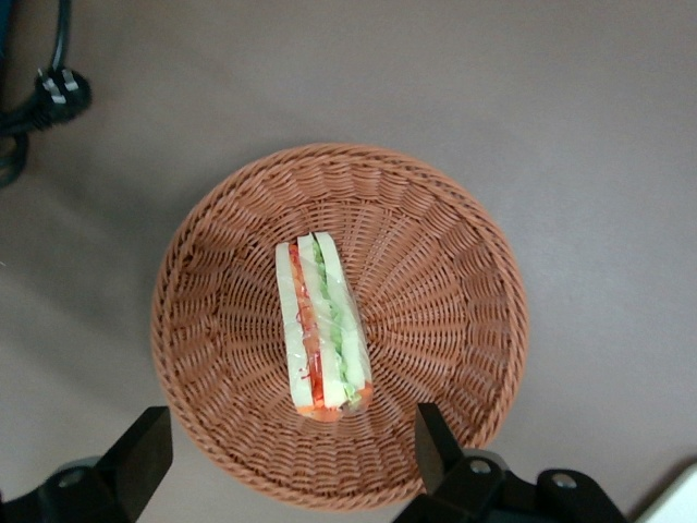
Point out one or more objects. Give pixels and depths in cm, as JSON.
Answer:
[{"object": "basket", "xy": [457, 283], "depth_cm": 36.0}]

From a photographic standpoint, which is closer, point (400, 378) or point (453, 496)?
point (453, 496)

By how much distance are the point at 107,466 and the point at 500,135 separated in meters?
0.35

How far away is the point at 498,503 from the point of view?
96 mm

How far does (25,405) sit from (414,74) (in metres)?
0.47

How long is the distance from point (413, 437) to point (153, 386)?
0.24 metres

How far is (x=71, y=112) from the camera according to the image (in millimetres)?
347

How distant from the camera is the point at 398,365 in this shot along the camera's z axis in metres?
0.37

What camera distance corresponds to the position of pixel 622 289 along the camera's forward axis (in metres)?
0.37

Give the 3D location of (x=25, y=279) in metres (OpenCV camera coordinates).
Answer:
(-0.296, 0.011, 0.381)

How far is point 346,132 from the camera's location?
356mm

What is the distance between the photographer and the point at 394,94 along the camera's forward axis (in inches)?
13.81

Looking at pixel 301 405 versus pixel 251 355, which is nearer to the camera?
pixel 301 405

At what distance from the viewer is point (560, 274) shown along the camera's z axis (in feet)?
1.22

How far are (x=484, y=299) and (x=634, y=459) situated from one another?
0.23m

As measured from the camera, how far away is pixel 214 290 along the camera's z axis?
36.1 cm

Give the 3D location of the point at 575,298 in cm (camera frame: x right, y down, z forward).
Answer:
(19.9, 2.7, 37.3)
